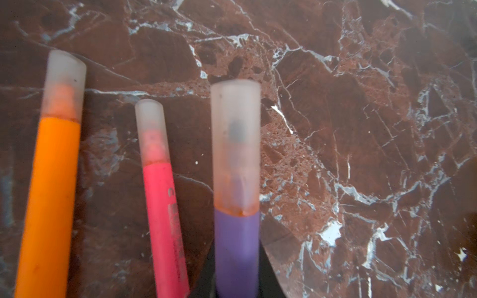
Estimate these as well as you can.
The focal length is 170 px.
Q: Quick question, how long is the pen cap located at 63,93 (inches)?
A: 1.4
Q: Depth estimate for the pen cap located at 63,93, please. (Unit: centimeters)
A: 8.7
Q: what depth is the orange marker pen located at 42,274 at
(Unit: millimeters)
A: 70
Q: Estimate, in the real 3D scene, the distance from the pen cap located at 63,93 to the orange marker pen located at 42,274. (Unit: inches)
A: 3.1
